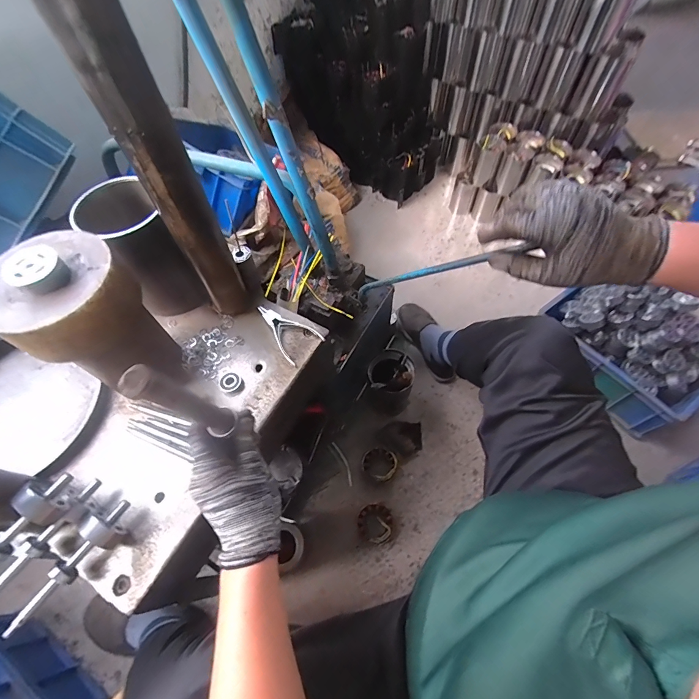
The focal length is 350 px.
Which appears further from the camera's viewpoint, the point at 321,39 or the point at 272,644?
the point at 321,39

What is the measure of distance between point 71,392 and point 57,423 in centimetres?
4.9

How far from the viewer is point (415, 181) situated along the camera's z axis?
1400 millimetres

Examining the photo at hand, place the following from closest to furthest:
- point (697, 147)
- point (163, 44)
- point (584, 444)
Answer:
point (584, 444), point (163, 44), point (697, 147)

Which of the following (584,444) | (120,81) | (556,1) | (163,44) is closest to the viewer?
(120,81)

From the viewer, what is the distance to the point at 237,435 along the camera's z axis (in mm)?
372

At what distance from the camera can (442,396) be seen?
100.2 cm

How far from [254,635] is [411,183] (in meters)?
1.446

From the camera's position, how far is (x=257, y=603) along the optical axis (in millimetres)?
331

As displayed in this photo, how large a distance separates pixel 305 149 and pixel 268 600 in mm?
1397

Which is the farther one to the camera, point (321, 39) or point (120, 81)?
point (321, 39)

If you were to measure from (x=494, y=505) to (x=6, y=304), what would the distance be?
61.9 centimetres

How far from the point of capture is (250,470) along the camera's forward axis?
365 mm

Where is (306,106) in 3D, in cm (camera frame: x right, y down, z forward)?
(-16.3, -91.9, 134.2)

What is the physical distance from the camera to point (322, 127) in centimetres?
136.0

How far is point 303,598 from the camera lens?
2.478ft

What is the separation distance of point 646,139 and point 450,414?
1728 millimetres

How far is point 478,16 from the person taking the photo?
113.0 centimetres

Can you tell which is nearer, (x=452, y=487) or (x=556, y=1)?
(x=452, y=487)

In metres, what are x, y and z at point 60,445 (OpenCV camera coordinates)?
(-0.414, 0.138, 0.509)

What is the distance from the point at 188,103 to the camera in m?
1.041

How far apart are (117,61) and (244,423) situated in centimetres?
35.6

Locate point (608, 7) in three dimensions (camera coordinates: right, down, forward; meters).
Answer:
(0.733, -0.969, 1.002)
